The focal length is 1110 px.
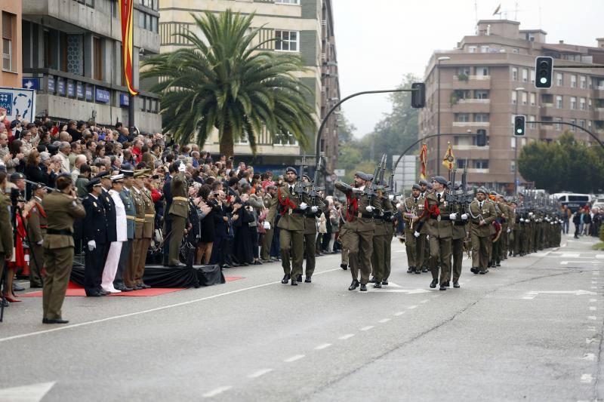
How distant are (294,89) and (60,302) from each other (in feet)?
98.5

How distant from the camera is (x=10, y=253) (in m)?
13.5

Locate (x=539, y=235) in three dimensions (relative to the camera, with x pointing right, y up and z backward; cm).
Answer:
(917, -134, -4300)

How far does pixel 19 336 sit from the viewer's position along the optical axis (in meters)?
12.1

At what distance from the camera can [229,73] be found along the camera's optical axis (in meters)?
42.5

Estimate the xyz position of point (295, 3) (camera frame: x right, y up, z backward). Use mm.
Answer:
(-389, 12004, -67562)

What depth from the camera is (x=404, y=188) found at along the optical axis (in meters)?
62.2

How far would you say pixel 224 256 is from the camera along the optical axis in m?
25.4

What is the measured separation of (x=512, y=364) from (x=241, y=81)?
3250 centimetres

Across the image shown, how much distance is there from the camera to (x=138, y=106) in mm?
41688

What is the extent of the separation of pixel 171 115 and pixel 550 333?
31.4 metres

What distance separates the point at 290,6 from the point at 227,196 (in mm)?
43345

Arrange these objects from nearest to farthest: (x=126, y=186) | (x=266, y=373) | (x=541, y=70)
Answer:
1. (x=266, y=373)
2. (x=126, y=186)
3. (x=541, y=70)

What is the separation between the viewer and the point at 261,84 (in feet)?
139

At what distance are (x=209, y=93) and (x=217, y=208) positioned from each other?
64.1 feet

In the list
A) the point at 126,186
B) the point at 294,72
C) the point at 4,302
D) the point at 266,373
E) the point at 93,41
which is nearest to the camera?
the point at 266,373

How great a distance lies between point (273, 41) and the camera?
217ft

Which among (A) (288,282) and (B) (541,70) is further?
(B) (541,70)

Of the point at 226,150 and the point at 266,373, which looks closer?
the point at 266,373

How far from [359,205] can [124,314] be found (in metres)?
6.02

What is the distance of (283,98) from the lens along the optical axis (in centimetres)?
4216

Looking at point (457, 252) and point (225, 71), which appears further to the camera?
point (225, 71)

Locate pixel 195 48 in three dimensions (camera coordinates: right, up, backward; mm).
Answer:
(-4136, 5946, -43406)
